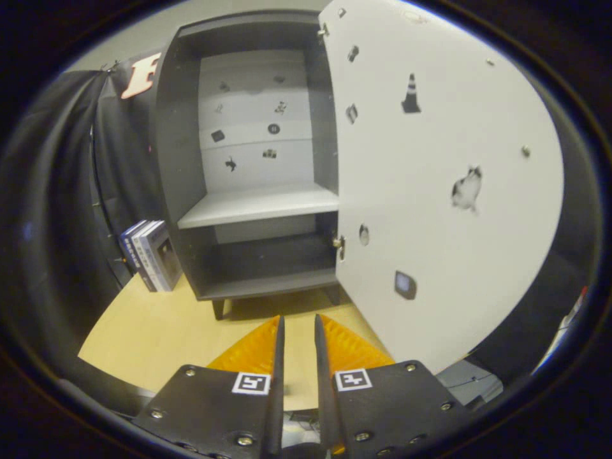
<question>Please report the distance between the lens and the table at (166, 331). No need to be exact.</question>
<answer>about 16 inches</answer>
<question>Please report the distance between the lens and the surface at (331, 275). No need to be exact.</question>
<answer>about 20 inches</answer>
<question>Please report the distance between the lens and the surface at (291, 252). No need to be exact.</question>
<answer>about 24 inches</answer>
